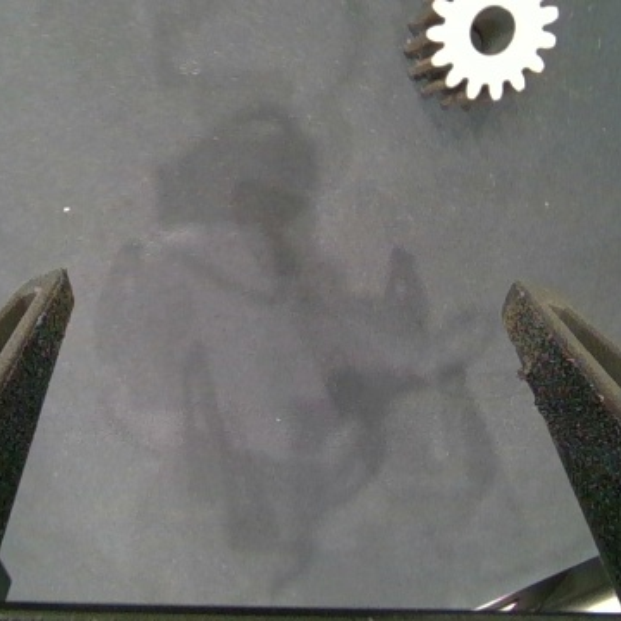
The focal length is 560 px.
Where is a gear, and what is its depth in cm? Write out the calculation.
Location: (480, 37)
Edge pixels: (406, 54), (537, 54)
Span in the image = 537 - 406 = 131 px
Actual span ~ 4.2 cm
Distance = focal length * actual span / span in the image = 560 * 4.2 / 131 = 18.0 cm
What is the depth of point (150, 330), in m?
0.228
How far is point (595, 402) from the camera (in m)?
0.089
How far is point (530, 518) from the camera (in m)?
0.257
